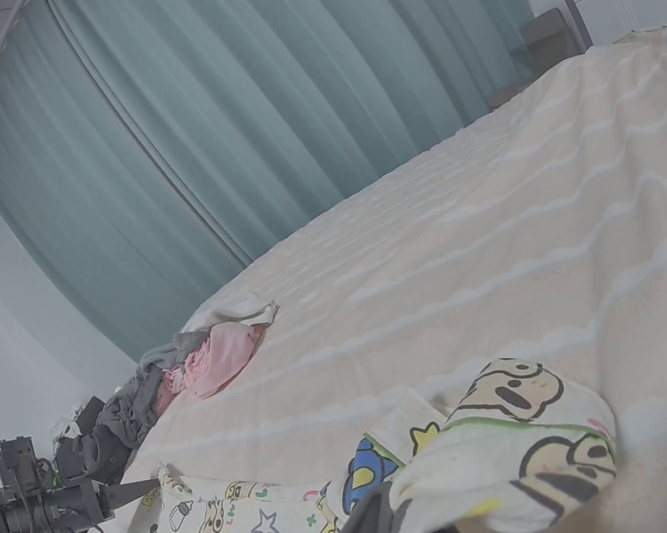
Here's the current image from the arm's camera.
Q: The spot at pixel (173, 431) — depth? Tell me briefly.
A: The spot at pixel (173, 431) sits 42.2 centimeters from the camera.
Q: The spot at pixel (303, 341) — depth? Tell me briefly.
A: The spot at pixel (303, 341) sits 34.8 centimeters from the camera.
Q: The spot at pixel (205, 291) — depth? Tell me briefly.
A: The spot at pixel (205, 291) sits 173.5 centimeters from the camera.
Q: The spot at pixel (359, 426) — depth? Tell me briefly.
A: The spot at pixel (359, 426) sits 17.6 centimeters from the camera.
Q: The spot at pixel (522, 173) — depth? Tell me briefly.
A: The spot at pixel (522, 173) sits 30.9 centimeters from the camera.
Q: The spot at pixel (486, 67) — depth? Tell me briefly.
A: The spot at pixel (486, 67) sits 106.5 centimeters from the camera.
